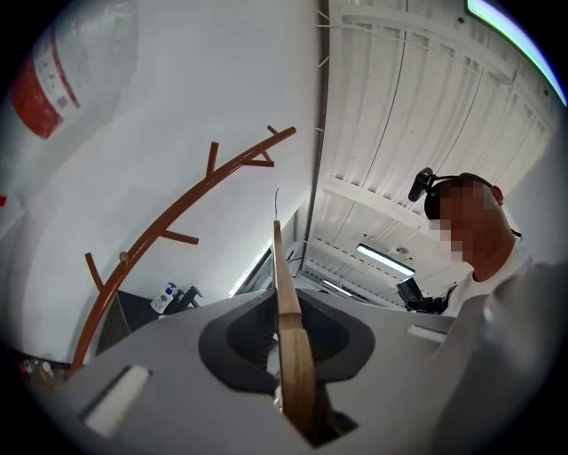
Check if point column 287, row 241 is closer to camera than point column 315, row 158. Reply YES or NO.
NO
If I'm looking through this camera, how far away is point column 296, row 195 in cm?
The depth is 171 cm.
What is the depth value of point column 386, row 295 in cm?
Estimated at 322 cm.
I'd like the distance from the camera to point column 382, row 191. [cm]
That's 149 cm.
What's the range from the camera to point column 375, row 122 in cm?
Close to 98 cm.
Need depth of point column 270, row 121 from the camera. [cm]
That's 72 cm.
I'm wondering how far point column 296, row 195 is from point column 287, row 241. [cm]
About 138 cm.
